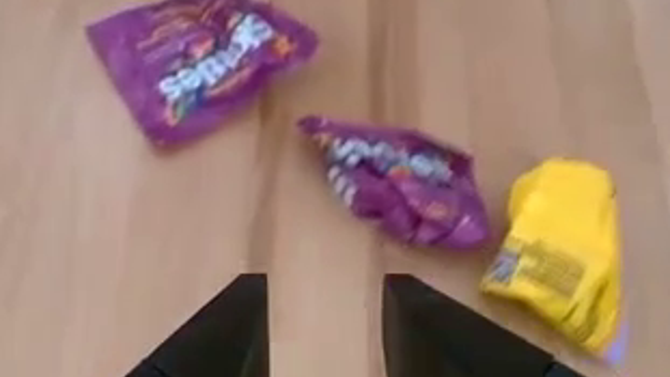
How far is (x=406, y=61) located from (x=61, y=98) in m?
0.16

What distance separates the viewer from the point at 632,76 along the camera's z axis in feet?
1.18

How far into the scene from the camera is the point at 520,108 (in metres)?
0.33

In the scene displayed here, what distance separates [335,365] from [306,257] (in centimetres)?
4.3

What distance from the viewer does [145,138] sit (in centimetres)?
28.2

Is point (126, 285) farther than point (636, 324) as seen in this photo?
No

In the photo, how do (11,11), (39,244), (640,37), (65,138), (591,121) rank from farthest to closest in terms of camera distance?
(640,37)
(591,121)
(11,11)
(65,138)
(39,244)

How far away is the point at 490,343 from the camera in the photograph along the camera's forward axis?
82 millimetres

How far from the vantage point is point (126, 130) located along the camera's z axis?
0.28 meters

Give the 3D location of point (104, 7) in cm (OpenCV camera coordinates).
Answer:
(-10.5, -8.3, 30.9)

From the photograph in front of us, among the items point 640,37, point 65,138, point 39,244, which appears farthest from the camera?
point 640,37

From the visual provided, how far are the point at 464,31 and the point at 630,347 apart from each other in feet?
0.53

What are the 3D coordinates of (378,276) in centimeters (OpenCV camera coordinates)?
(1.6, 3.4, 27.7)

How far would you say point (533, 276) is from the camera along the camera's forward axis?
0.870ft

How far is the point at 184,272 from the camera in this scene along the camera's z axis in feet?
0.85

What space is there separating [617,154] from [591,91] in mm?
35

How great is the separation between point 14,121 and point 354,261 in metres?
0.15

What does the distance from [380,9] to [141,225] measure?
16.1cm

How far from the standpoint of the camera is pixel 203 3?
31.1cm

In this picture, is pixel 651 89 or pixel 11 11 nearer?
pixel 11 11

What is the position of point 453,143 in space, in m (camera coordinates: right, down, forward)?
(0.052, -0.020, 0.315)

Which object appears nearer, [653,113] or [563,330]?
[563,330]

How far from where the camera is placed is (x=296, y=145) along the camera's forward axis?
29.7 centimetres
